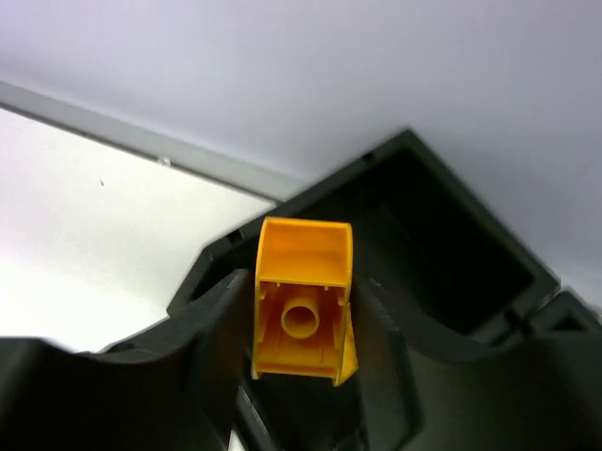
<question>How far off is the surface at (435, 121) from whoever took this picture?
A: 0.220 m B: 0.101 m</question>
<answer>A</answer>
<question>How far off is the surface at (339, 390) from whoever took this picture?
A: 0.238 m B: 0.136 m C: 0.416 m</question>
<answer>A</answer>
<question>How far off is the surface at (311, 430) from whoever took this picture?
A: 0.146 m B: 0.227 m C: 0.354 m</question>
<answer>B</answer>
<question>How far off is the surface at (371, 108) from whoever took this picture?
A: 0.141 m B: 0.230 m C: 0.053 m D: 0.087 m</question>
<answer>B</answer>
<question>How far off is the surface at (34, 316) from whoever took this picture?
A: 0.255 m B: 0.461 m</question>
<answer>A</answer>
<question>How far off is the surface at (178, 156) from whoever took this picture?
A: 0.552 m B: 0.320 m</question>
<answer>B</answer>
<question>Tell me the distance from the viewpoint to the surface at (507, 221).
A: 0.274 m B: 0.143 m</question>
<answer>A</answer>
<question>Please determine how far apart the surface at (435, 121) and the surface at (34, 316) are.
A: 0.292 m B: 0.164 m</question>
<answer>A</answer>
